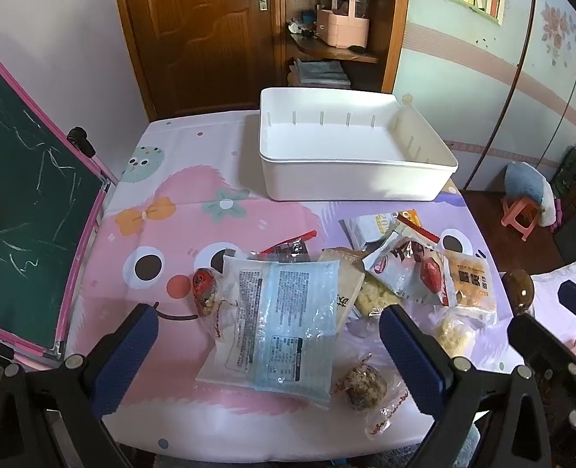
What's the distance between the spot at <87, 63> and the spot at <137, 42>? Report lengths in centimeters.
around 47.8 centimeters
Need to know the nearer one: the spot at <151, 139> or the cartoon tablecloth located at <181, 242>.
the cartoon tablecloth located at <181, 242>
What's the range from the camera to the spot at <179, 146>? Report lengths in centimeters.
around 49.2 centimeters
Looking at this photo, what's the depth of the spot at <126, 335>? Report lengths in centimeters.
around 7.5 centimeters
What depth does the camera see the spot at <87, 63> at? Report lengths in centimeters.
around 72.7 centimeters
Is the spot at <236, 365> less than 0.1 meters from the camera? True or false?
false
